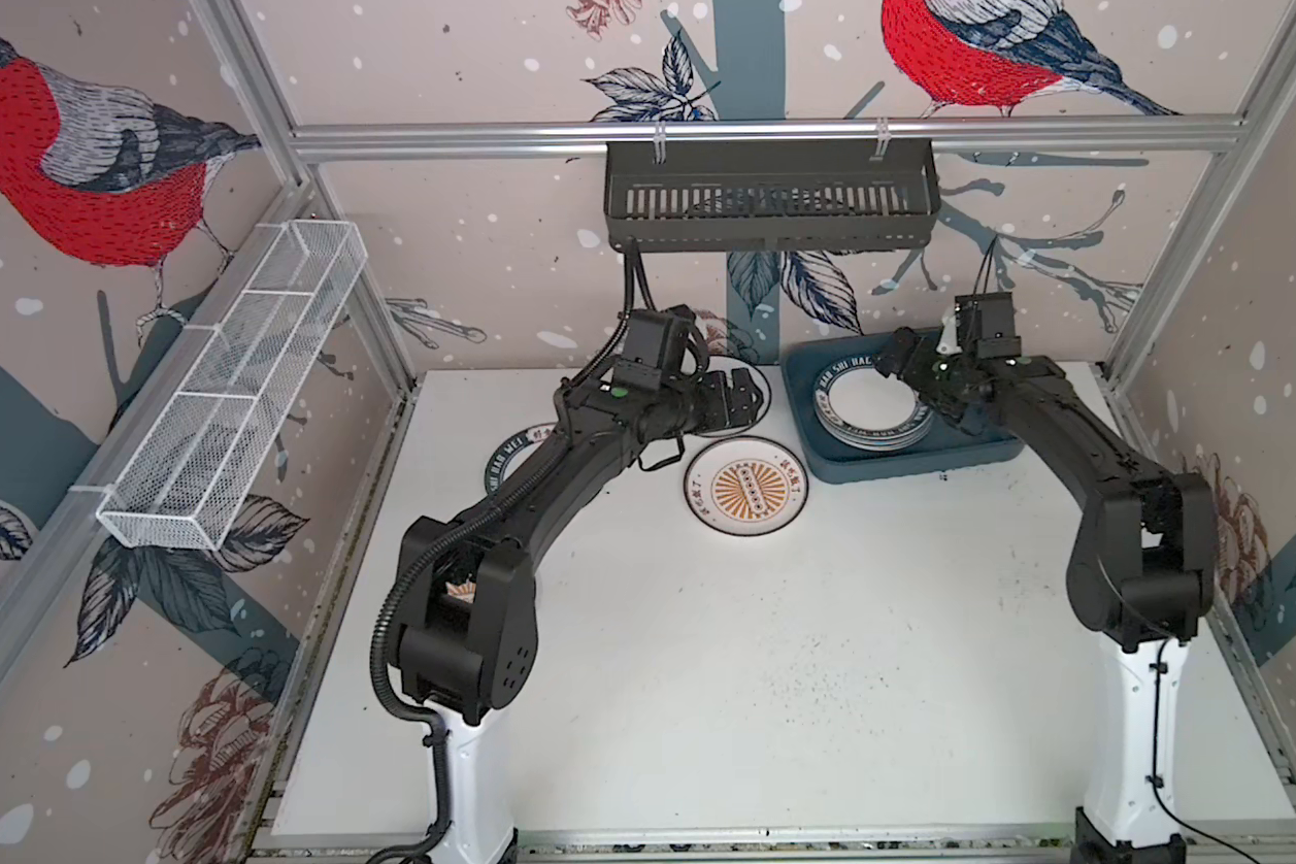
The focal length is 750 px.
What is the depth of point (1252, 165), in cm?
95.4
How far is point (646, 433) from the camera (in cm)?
69.7
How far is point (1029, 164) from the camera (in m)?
1.00
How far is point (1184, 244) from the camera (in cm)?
105.6
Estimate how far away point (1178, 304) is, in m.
1.12
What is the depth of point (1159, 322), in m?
1.16
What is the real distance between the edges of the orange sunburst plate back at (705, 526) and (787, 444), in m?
0.18
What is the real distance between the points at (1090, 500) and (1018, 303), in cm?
64.0
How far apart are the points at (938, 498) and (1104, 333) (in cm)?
42.6
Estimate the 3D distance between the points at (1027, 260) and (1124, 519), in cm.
64.6
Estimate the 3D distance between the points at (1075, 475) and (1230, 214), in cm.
59.7
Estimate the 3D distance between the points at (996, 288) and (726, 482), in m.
0.52
